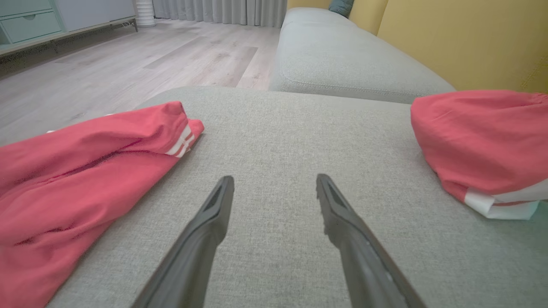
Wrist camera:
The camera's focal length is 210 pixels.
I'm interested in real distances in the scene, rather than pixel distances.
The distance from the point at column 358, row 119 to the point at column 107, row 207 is 12.5 inches.
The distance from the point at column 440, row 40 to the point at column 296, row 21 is 34.2 inches.
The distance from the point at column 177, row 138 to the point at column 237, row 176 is 2.7 inches.
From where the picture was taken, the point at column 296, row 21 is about 51.9 inches away.
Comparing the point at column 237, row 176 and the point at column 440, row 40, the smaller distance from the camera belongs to the point at column 237, row 176.
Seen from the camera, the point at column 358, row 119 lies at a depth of 12.4 inches.
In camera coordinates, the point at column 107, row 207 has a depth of 6.1 inches.
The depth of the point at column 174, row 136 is 7.9 inches.
